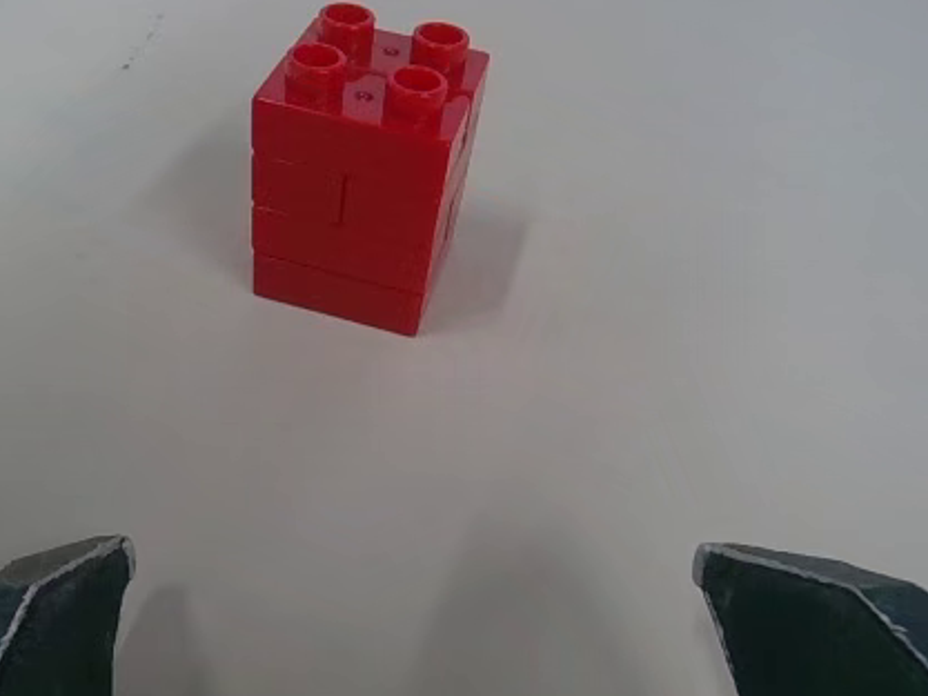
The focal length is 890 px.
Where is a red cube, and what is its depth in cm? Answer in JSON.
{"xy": [368, 114], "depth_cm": 13.0}
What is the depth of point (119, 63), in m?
0.198
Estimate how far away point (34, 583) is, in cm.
7.6
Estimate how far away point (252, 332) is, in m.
0.151
